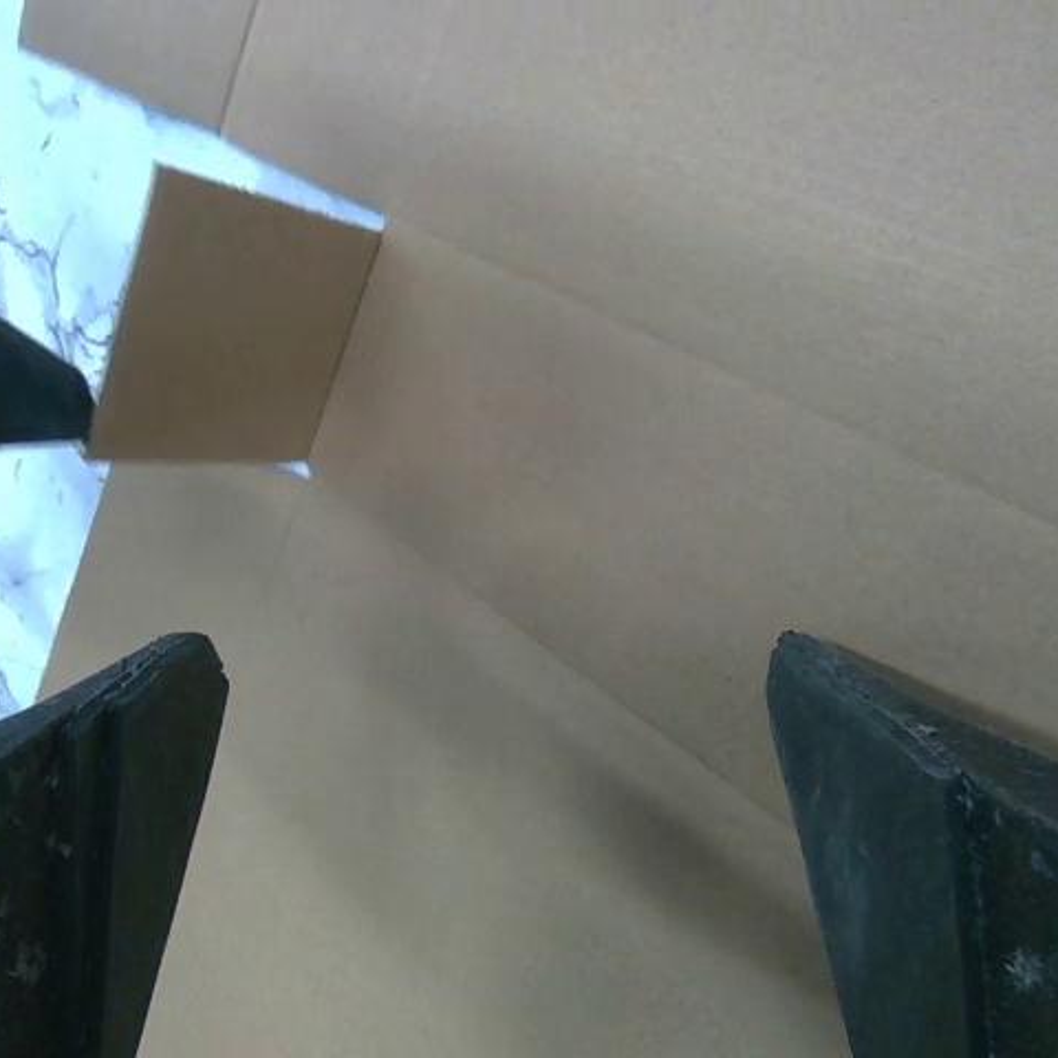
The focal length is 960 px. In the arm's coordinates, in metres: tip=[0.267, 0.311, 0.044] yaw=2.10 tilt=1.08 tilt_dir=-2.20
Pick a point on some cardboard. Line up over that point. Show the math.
Cardboard: at (909, 333)
Going straight down, the gripper lands at: (602, 647)
Error right in the image ≈ 0.056 m
Error up in the image ≈ 0.048 m
Image right, in the arm's axes = (cos(yaw), sin(yaw)) = (cos(2.10), sin(2.10)) = (-0.505, 0.863)
Image up, in the arm's axes = (-sin(yaw), cos(yaw)) = (-0.863, -0.505)
Move = error right × image right + error up × image up = 0.056 × (-0.505, 0.863) + 0.048 × (-0.863, -0.505) = (-0.070, 0.024) m
Target = tip + move = (0.267, 0.311) + (-0.070, 0.024) = (0.197, 0.335) m
Length of the move = √((-0.070)² + 0.024²) = 0.074 m
Lined up to begin with (within 0.02 m)? 0.074 ≥ 0.02, so no
